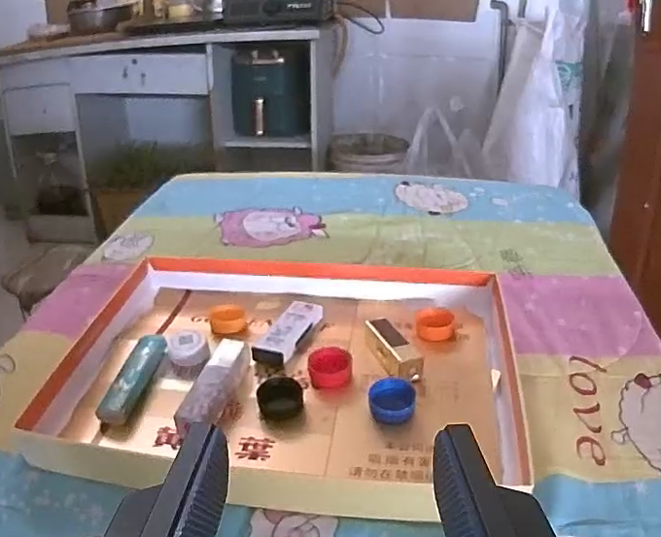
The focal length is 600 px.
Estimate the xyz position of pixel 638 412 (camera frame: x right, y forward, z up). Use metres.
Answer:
(0.212, 0.367, -0.098)

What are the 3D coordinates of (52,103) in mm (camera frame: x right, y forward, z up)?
(-963, 1869, 576)

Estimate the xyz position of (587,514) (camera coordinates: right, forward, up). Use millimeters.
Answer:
(144, 296, -137)

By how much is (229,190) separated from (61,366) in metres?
0.404

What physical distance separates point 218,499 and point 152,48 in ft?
6.147

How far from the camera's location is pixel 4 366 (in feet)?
1.363

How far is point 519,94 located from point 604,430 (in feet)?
4.395

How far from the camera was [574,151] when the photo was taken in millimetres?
1510

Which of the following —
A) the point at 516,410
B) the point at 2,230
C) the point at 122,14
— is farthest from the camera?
the point at 2,230

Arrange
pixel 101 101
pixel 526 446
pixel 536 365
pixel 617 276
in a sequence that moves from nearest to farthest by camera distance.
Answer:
pixel 526 446, pixel 536 365, pixel 617 276, pixel 101 101

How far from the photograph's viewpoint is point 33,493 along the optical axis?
0.311 m

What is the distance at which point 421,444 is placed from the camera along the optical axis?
0.351 meters

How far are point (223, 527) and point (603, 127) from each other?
1.659 m

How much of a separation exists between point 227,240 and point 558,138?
1.151 meters

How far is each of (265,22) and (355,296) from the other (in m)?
1.417

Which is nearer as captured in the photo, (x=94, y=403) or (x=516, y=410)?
(x=516, y=410)

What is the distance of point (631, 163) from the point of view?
107.1cm

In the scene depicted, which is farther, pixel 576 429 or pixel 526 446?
pixel 576 429

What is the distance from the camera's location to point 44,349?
0.440 meters

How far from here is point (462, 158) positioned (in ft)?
4.965

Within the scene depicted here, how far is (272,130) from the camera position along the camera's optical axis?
1.922m

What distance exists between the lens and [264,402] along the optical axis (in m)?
0.381

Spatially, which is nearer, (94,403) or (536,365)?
(94,403)
